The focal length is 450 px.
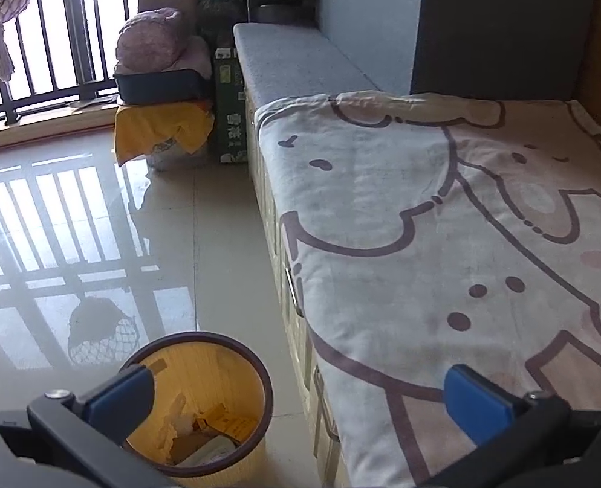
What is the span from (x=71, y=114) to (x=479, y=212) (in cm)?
194.8

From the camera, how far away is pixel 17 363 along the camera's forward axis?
0.924 m

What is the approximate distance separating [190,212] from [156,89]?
430 millimetres

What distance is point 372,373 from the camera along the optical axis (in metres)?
0.306

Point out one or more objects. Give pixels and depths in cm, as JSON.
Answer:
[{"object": "bed", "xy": [535, 231], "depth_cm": 44.4}]

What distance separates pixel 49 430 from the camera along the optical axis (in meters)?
0.070

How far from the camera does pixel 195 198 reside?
1460mm

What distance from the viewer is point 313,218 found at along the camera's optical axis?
1.463 feet

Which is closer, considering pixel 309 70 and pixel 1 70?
pixel 309 70

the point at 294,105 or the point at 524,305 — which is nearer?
the point at 524,305

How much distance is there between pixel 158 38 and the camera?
4.284 ft

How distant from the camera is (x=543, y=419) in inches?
2.93

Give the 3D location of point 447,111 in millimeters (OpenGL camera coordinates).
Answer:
(229, 208, -658)

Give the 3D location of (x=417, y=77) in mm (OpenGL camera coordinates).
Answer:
(180, 259, -648)

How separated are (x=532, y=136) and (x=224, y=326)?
2.534ft

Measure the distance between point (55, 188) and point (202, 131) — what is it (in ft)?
2.087

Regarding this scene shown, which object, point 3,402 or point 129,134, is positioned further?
point 129,134

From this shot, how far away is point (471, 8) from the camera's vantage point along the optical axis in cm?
58.3
